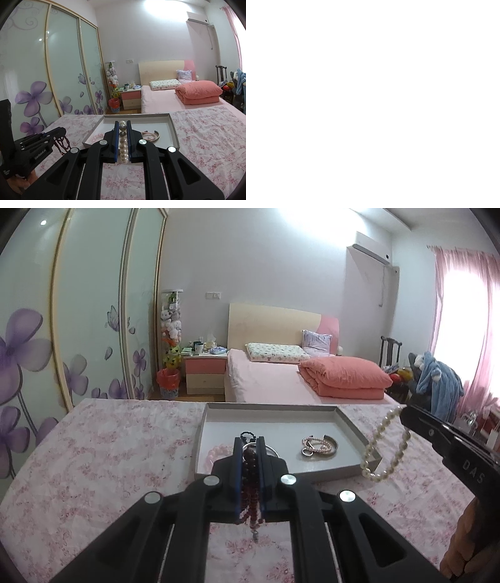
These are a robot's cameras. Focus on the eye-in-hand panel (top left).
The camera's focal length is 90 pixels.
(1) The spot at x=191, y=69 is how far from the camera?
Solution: about 184.3 cm
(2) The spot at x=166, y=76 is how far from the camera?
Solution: about 205.8 cm
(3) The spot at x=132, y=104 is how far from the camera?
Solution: about 218.0 cm
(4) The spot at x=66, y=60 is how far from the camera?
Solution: about 111.5 cm
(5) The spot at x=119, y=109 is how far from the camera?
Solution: about 224.7 cm
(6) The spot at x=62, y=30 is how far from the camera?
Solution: about 91.3 cm
